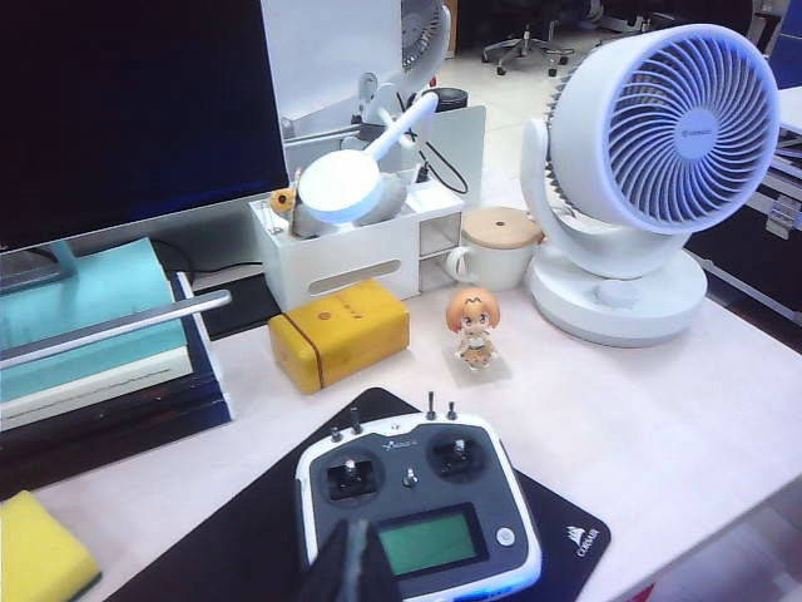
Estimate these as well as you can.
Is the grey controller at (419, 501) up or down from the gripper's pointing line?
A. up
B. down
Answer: B
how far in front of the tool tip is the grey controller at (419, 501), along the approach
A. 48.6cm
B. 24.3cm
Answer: B
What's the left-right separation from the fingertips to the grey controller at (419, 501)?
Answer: 1.3cm right
